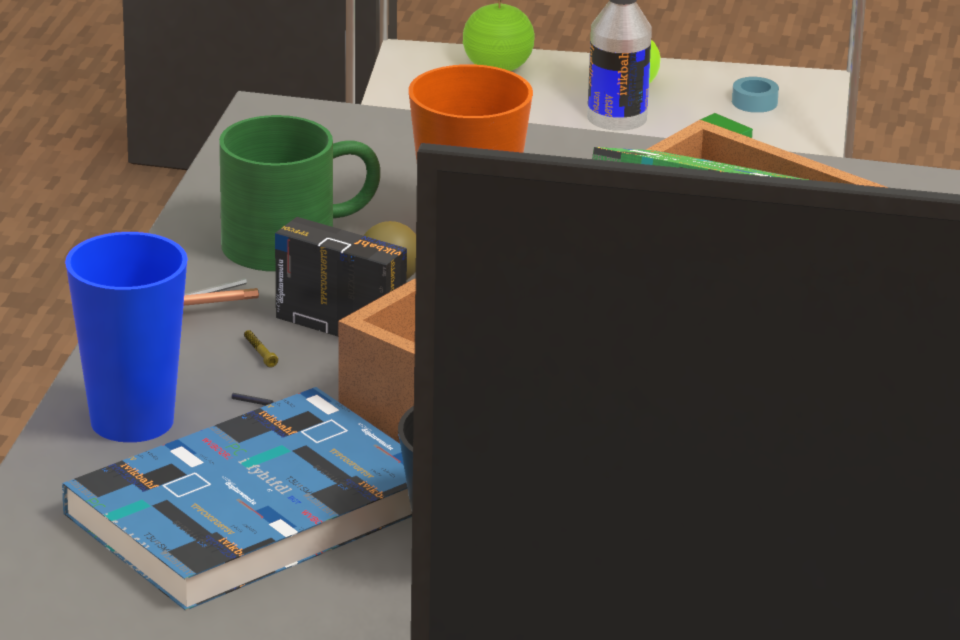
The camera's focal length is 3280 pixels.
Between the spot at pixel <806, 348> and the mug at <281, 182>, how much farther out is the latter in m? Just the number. 0.76
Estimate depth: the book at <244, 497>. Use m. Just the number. 1.94
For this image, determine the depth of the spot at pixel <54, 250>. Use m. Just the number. 3.81
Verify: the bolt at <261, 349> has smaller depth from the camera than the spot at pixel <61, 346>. Yes
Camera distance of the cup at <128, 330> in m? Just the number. 1.99
